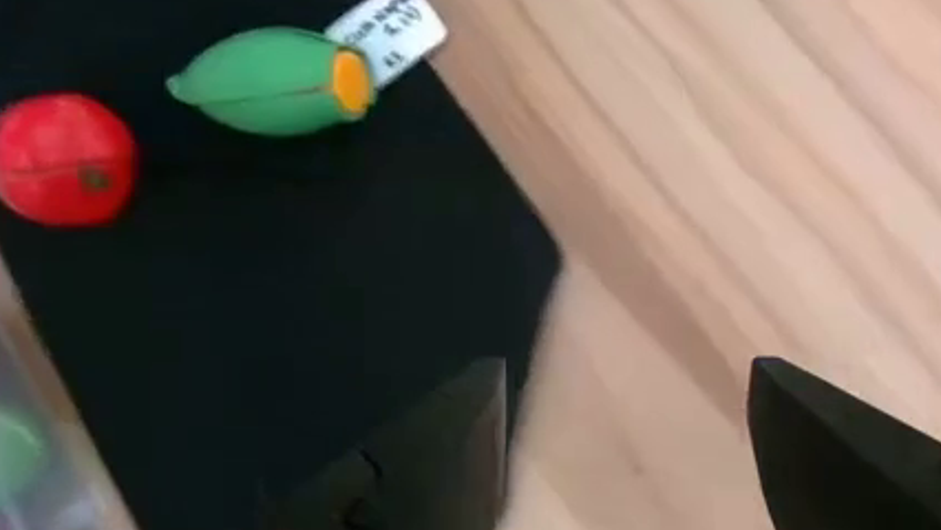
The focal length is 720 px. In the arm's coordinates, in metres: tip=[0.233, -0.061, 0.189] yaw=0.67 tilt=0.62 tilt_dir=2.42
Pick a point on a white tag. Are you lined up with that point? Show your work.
White tag: pixel (392, 29)
Where the gripper would land if lowered vertically: (652, 424)
Gap right in the picture ~ -0.121 m
Gap up in the picture ~ 0.187 m
Picture right, in the arm's axes = (cos(yaw), sin(yaw)) = (cos(0.67), sin(0.67)) = (0.784, 0.621)
Picture up, in the arm's axes = (-sin(yaw), cos(yaw)) = (-0.621, 0.784)
Move = gap right * picture right + gap up * picture up = -0.121 * (0.784, 0.621) + 0.187 * (-0.621, 0.784) = (-0.211, 0.071) m
New position = tip + move = (0.233, -0.061) + (-0.211, 0.071) = (0.022, 0.010) m
Distance to move = sqrt((-0.211)**2 + 0.071**2) = 0.223 m
Lined up (within 0.02 m)? 0.223 >= 0.02, so no
